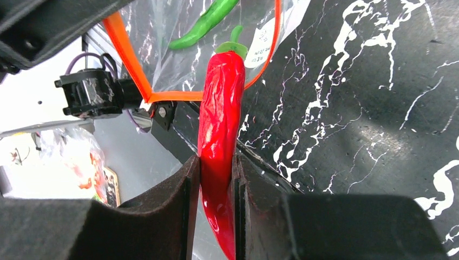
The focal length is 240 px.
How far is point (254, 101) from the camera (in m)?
0.324
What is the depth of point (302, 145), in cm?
29.1
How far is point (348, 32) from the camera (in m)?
0.232
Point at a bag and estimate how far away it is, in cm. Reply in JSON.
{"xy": [254, 14], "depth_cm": 29.5}
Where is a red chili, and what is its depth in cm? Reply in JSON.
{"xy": [225, 78], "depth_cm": 13.7}
